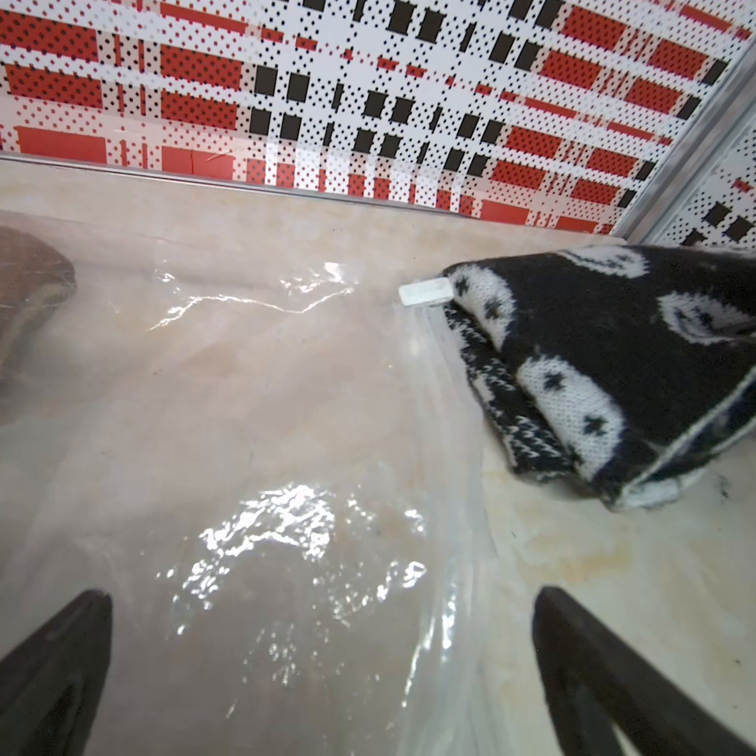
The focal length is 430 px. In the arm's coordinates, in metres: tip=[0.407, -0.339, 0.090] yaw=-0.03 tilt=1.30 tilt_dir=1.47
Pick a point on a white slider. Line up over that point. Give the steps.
White slider: at (424, 293)
Where the gripper would land: (260, 700)
Gap right in the image ≈ 0.091 m
Gap up in the image ≈ 0.222 m
Image right, in the arm's axes = (cos(yaw), sin(yaw)) = (cos(-0.03), sin(-0.03)) = (1.000, -0.030)
Image up, in the arm's axes = (-sin(yaw), cos(yaw)) = (0.030, 1.000)
Move = gap right * image right + gap up * image up = 0.091 * (1.000, -0.030) + 0.222 * (0.030, 1.000) = (0.098, 0.219) m
New position = tip + move = (0.407, -0.339) + (0.098, 0.219) = (0.505, -0.120) m
Distance to move = sqrt(0.098^2 + 0.219^2) = 0.240 m
Already lined up (within 0.02 m)? 0.240 >= 0.02, so no
